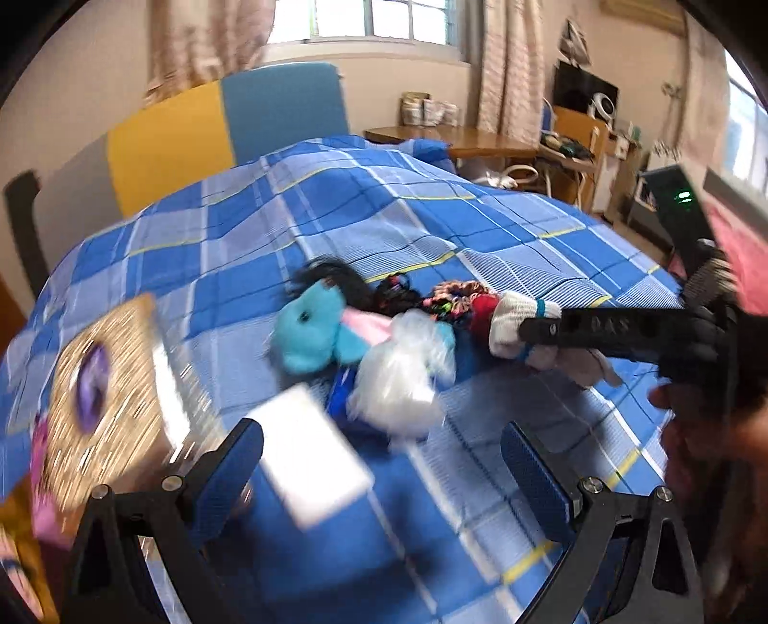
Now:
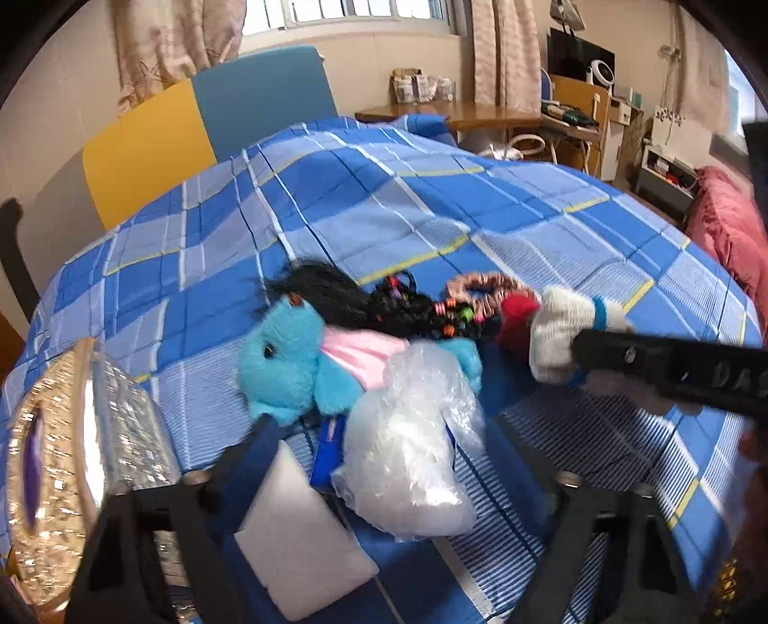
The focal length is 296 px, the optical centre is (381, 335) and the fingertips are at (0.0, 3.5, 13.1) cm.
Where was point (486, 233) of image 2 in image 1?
[469, 250]
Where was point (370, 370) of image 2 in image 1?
[376, 336]
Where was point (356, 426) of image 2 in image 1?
[367, 363]
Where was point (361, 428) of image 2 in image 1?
[371, 362]
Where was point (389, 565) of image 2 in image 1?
[382, 484]
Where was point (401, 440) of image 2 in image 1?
[399, 363]
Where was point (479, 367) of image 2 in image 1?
[453, 342]
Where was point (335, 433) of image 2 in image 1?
[348, 377]
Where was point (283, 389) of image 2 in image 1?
[313, 343]
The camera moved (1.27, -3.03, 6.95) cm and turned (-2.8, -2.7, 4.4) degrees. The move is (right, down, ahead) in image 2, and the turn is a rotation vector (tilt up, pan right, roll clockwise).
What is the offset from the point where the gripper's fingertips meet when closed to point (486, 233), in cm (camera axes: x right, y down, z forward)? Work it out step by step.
In image 1: (469, 250)
Lens distortion: small
With the camera's turn undone = (469, 250) rotated by (2.8, 2.7, -4.4) degrees = (478, 225)
Disparity in x = 478 - 486 = -8 px, too small to triangulate
Depth ≈ 28.3 cm
Right of the camera ≈ 11.1 cm
Down from the camera ≈ -10.7 cm
From the fingertips = (right, down, depth) - fingertips = (11.1, -10.7, 28.3) - (0.0, 3.5, 13.1) = (11.1, -14.2, 15.2) cm
If I closed now, would that point be between the fingertips? no
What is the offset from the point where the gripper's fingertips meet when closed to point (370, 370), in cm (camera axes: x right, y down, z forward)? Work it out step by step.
In image 1: (376, 336)
Lens distortion: small
With the camera's turn undone = (376, 336) rotated by (2.8, 2.7, -4.4) degrees = (389, 321)
Disparity in y = 321 - 370 = -49 px
Pixels from centre = 321 - 335 = -14 px
Depth = (focal length × move down - pixels from centre × move ahead) / disparity = (296 × (-3.03) - (-14) × 6.95) / (-49) = (-896.88 - (-97.3)) / (-49) = -799.58 / (-49) = 16.3 cm
Right of the camera = (x - centre x) × depth / focal length = (370 - 381) × 16.3 / 296 = -0.6 cm
Down from the camera = (y - centre y) × depth / focal length = (370 - 335) × 16.3 / 296 = 1.9 cm
From the fingertips = (right, down, depth) - fingertips = (-0.6, 1.9, 16.3) - (0.0, 3.5, 13.1) = (-0.6, -1.6, 3.2) cm
If I closed now, would that point be between the fingertips? no
